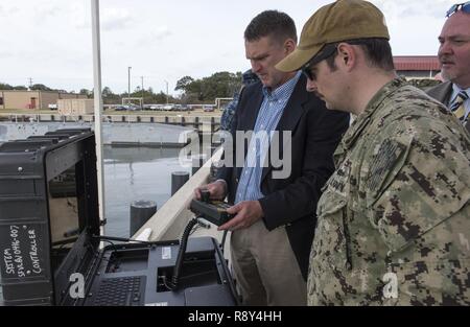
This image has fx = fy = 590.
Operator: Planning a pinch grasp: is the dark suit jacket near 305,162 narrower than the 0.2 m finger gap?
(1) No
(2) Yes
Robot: (1) No
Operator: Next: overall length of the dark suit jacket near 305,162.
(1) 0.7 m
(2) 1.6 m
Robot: (1) 0.7 m
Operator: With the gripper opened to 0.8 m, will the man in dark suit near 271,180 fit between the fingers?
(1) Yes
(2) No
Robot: (1) Yes
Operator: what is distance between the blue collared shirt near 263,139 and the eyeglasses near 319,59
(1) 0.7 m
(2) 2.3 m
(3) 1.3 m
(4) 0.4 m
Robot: (1) 0.7 m
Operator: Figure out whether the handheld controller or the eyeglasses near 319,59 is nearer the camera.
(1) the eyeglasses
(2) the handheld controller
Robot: (1) the eyeglasses
